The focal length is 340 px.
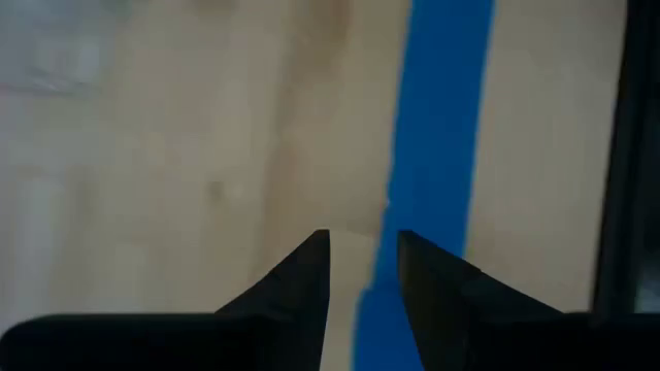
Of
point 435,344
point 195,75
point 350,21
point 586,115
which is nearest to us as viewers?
point 435,344

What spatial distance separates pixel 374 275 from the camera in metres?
0.22

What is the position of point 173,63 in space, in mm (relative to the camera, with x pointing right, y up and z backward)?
(-127, 101, -267)

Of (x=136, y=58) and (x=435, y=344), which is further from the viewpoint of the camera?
(x=136, y=58)

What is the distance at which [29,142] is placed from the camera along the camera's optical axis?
29.3 cm

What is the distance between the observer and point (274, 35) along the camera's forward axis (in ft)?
0.82

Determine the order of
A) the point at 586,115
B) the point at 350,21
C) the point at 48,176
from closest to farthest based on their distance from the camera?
the point at 586,115 < the point at 350,21 < the point at 48,176

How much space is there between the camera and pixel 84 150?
0.28 metres

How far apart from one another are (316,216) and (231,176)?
7.2 cm

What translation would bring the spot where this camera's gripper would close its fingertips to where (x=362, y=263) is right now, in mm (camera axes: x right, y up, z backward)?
(10, -31, -116)

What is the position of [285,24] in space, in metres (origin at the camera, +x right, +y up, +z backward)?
(-0.035, 0.123, -0.248)

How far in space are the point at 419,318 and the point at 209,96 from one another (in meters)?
0.23

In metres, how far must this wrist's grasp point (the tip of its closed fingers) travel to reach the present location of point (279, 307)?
0.05

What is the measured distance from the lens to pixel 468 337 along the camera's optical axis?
0.06 metres

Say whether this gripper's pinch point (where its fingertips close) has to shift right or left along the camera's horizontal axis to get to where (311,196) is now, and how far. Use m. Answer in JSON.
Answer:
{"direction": "left", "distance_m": 0.024}

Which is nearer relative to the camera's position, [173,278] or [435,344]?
[435,344]

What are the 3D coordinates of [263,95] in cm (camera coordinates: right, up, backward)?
(-5.1, 6.9, -24.8)

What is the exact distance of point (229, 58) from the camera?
0.26 metres

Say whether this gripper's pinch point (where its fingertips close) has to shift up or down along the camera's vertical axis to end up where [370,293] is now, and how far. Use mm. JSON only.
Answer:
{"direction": "down", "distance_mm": 51}

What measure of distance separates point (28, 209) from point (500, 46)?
1.305 feet

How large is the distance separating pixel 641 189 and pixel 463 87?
0.391 ft

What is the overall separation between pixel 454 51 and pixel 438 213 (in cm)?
10.9

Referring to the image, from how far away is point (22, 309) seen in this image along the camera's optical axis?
282mm

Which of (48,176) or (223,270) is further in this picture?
(48,176)

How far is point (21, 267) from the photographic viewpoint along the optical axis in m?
0.29

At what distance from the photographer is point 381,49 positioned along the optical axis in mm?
232

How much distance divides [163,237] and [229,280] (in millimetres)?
65
